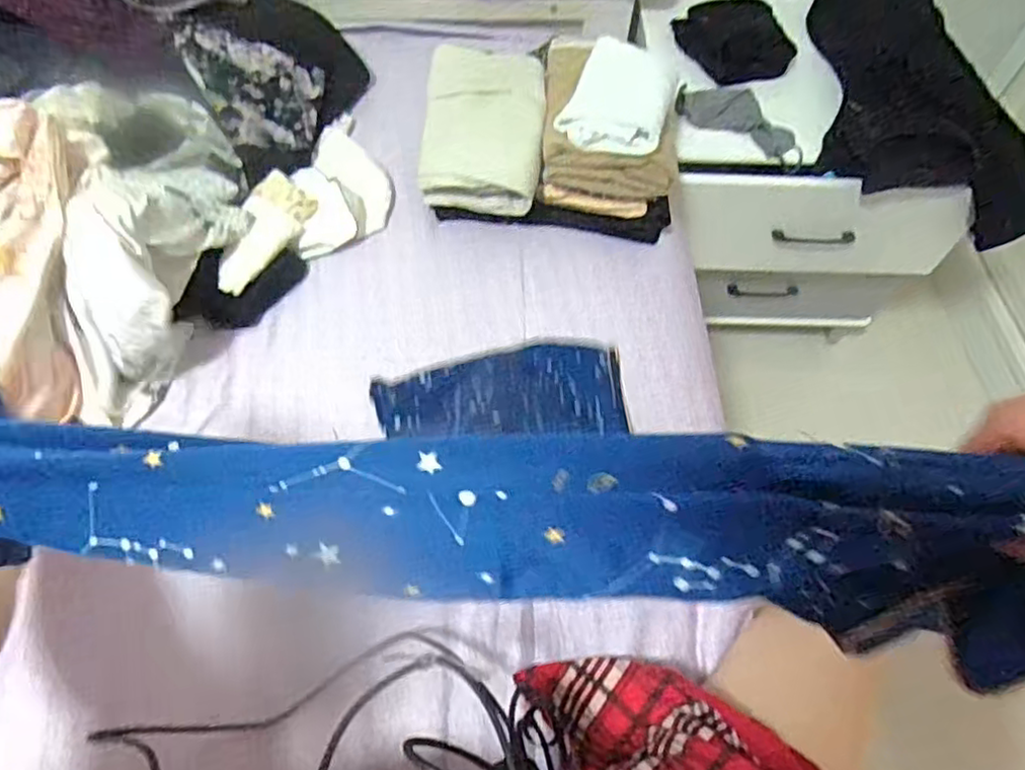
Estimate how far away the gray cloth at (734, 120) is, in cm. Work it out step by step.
Edges: (676, 96), (802, 154)
True size ≈ 19.5 cm
Apparent size = √((802 − 676)² + (154 − 96)²) = 139 px
Focal length ≈ 670 px
Depth = focal length × true size ÷ apparent size = 670 × 19.5 ÷ 139 = 94.0 cm
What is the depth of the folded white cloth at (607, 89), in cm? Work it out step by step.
Edges: (635, 45), (586, 151)
True size ≈ 14.3 cm
Apparent size = √((635 − 586)² + (151 − 45)²) = 117 px
Depth = focal length × true size ÷ apparent size = 670 × 14.3 ÷ 117 = 81.9 cm
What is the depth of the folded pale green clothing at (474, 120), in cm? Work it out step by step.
Edges: (481, 50), (481, 214)
True size ≈ 20.6 cm
Apparent size = 214 − 50 = 164 px
Depth = focal length × true size ÷ apparent size = 670 × 20.6 ÷ 164 = 84.2 cm
